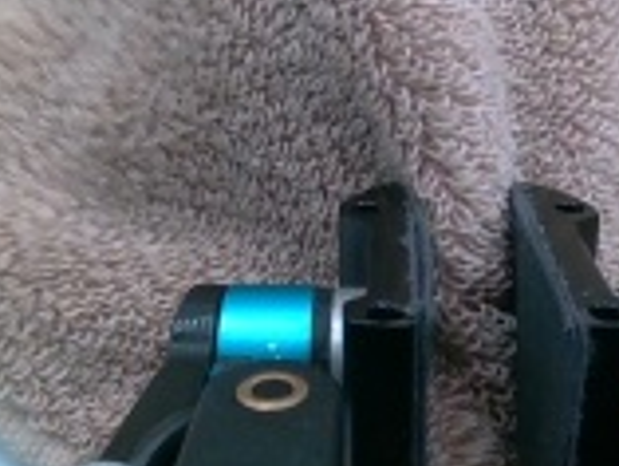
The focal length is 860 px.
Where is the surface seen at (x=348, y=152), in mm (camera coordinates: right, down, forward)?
(5, -10, 107)

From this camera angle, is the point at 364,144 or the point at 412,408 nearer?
the point at 412,408

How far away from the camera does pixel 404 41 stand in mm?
105

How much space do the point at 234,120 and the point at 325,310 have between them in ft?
0.13

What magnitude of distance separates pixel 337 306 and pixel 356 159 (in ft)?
0.09

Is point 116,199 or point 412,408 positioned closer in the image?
point 412,408

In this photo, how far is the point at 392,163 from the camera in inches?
4.10

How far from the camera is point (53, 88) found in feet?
0.40

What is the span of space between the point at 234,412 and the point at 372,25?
0.186ft

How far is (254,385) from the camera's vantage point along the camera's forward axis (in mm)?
72

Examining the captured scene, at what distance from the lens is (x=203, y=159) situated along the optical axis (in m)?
0.11

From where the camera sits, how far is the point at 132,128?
11.5cm

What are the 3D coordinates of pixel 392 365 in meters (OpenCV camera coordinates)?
(0.008, 0.012, 0.079)

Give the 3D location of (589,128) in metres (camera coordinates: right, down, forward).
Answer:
(0.043, -0.016, 0.128)

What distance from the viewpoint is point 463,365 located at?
9.7cm

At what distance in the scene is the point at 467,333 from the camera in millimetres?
98

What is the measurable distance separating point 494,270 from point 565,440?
2.6cm

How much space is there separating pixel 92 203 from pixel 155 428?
4.8cm

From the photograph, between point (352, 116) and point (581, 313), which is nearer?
point (581, 313)

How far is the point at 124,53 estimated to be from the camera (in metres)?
0.12
